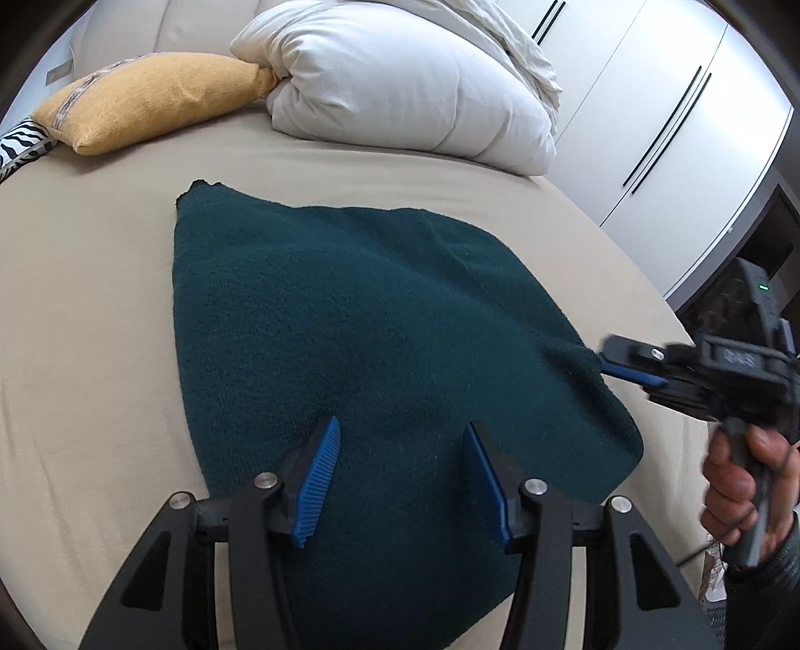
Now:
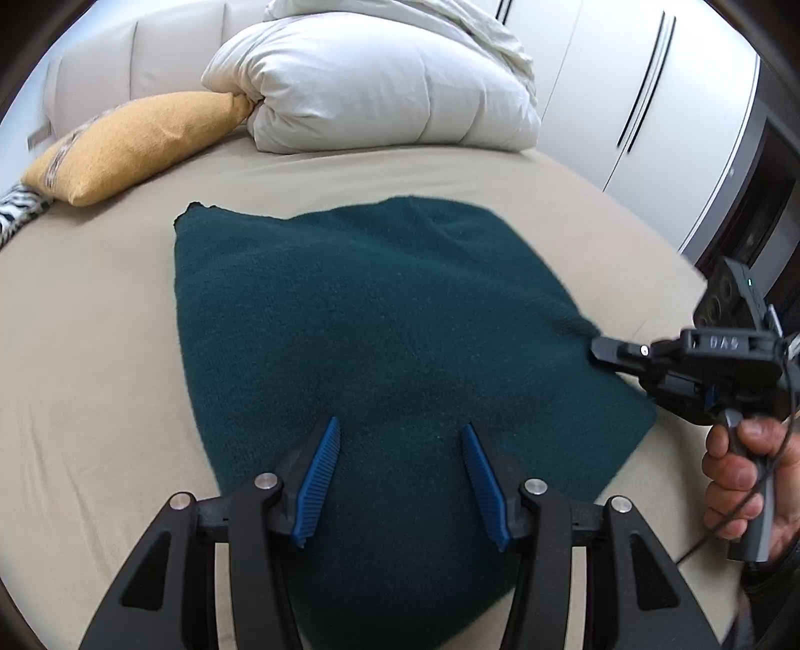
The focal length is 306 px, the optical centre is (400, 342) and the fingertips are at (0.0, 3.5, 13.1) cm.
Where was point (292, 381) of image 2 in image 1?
[299, 392]
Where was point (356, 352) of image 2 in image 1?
[363, 368]
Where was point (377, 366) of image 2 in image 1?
[382, 385]
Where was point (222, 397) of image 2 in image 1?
[224, 403]
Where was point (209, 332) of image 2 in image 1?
[213, 330]
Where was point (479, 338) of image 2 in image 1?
[480, 366]
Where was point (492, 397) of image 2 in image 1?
[489, 424]
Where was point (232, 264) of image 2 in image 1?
[241, 258]
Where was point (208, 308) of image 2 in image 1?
[213, 303]
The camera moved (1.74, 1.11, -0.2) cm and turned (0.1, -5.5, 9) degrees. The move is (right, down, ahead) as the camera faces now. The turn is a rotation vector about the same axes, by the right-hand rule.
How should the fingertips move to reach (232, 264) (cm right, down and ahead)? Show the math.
In image 1: (241, 258)
Lens distortion: large, but it has little effect on this depth
With the camera's turn undone = (241, 258) rotated by (-0.1, 5.5, -9) degrees = (266, 285)
Parallax in x = 266 - 232 = 34 px
Pixels from centre = 266 - 400 = -134 px
Depth = (focal length * move right - pixels from centre * move ahead) / parallax = (306 * 1.74 - (-134) * (-0.2)) / 34 = (532.44 - 26.8) / 34 = 505.64 / 34 = 14.9 cm
Right of the camera ≈ -9.4 cm
Down from the camera ≈ -4.4 cm
From the fingertips = (right, down, depth) - fingertips = (-9.4, -4.4, 14.9) - (0.0, 3.5, 13.1) = (-9.4, -7.9, 1.8) cm
Between the fingers? no
